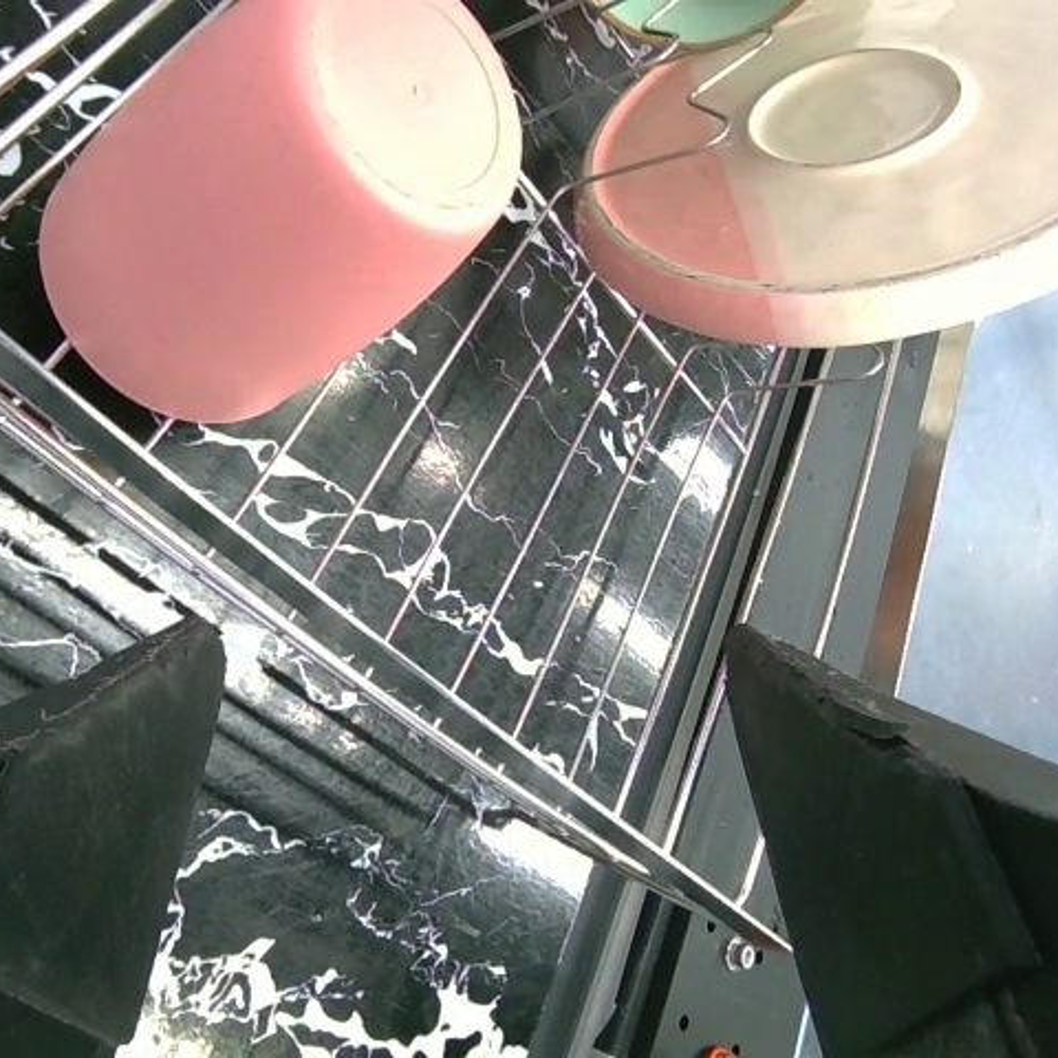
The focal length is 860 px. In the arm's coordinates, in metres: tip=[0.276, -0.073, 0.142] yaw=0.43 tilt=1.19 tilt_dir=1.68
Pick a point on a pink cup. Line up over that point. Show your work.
Pink cup: pixel (318, 155)
Going straight down, the gripper lands at: (201, 672)
Error right in the picture ≈ -0.036 m, after correcting for the viewing angle (in raw pixels, the point is right of the landing spot)
Error up in the picture ≈ 0.079 m
Picture right, in the arm's axes = (cos(yaw), sin(yaw)) = (cos(0.43), sin(0.43)) = (0.909, 0.417)
Picture up, in the arm's axes = (-sin(yaw), cos(yaw)) = (-0.417, 0.909)
Move = error right × picture right + error up × picture up = -0.036 × (0.909, 0.417) + 0.079 × (-0.417, 0.909) = (-0.066, 0.057) m
Target = tip + move = (0.276, -0.073) + (-0.066, 0.057) = (0.210, -0.016) m
Length of the move = √((-0.066)² + 0.057²) = 0.087 m
Lined up already (within 0.02 m)? 0.087 ≥ 0.02, so no
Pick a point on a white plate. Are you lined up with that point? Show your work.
White plate: pixel (931, 164)
Going straight down, the gripper lands at: (201, 672)
Error right in the picture ≈ 0.172 m
Error up in the picture ≈ 0.166 m
Picture right, in the arm's axes = (cos(yaw), sin(yaw)) = (cos(0.43), sin(0.43)) = (0.909, 0.417)
Picture up, in the arm's axes = (-sin(yaw), cos(yaw)) = (-0.417, 0.909)
Move = error right × picture right + error up × picture up = 0.172 × (0.909, 0.417) + 0.166 × (-0.417, 0.909) = (0.087, 0.223) m
Target = tip + move = (0.276, -0.073) + (0.087, 0.223) = (0.363, 0.150) m
Length of the move = √(0.087² + 0.223²) = 0.239 m
Lined up (within 0.02 m)? 0.239 ≥ 0.02, so no
